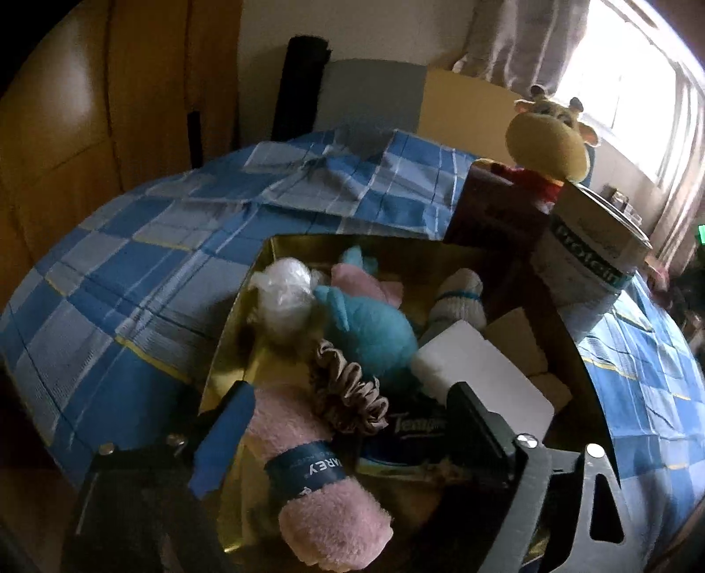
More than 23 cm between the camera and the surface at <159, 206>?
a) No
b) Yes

b)

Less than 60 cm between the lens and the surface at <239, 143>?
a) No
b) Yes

a)

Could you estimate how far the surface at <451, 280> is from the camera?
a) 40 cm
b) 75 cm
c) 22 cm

c)

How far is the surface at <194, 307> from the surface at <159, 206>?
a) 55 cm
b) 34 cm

b)

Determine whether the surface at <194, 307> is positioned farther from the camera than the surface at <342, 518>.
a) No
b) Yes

b)

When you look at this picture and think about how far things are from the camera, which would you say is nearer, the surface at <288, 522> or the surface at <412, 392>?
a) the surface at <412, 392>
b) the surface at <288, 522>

b)

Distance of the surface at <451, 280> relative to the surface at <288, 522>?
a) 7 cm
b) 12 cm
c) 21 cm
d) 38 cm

c)

